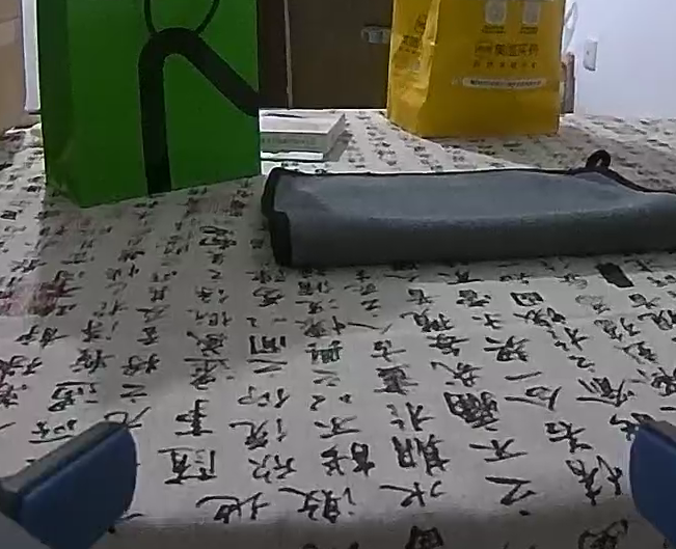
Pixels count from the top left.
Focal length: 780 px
Relative to the camera, pixel (536, 428) sits at a depth of 305 mm.
From the lens, pixel (160, 223) is about 545 mm away.
The scene depth at pixel (531, 60) is 813 mm.
